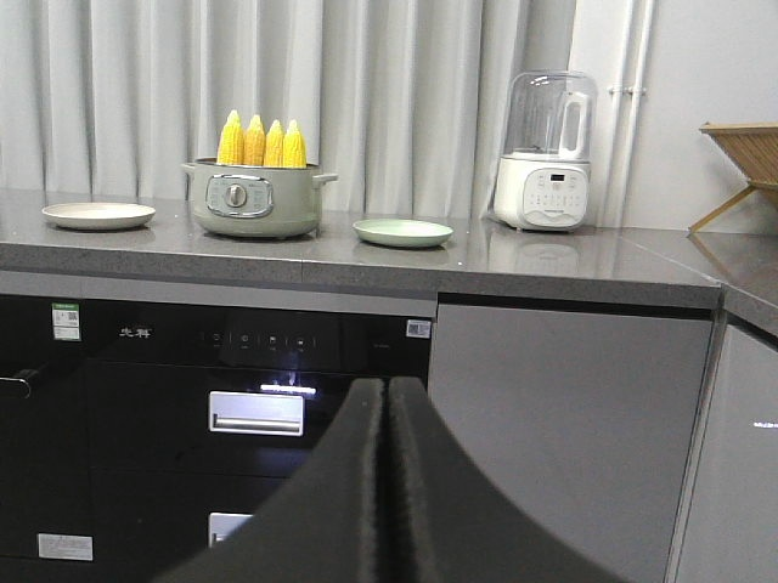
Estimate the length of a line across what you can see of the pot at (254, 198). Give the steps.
Physical span ≈ 23.7 cm
Endpoints: (190, 194), (320, 204)
Apparent span = √((320 − 190)² + (204 − 194)²) = 130 px
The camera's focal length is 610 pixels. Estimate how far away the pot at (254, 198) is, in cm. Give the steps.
Depth = focal length × physical span / apparent span = 610 × 23.7 / 130 = 111.2 cm
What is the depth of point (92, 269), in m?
0.992
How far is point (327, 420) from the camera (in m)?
1.068
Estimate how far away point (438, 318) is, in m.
1.017
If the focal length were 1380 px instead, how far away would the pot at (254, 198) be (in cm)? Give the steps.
Depth = focal length × physical span / apparent span = 1380 × 23.7 / 130 = 251.6 cm
